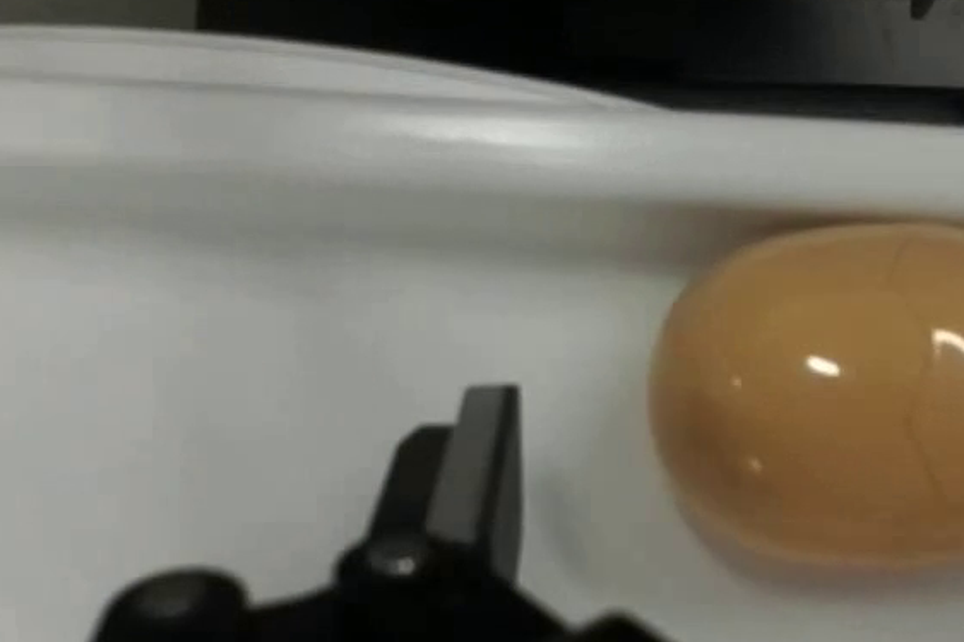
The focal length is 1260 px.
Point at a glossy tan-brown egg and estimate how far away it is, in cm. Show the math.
Location: (889, 394)
Endpoints: (895, 223), (895, 572)
Apparent span = 572 − 223 = 349 px
True span ≈ 5.0 cm
Distance = focal length × true span ÷ apparent span = 1260 × 5.0 ÷ 349 = 18.1 cm
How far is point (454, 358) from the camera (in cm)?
20.6
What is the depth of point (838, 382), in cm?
16.8
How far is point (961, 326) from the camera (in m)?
0.17
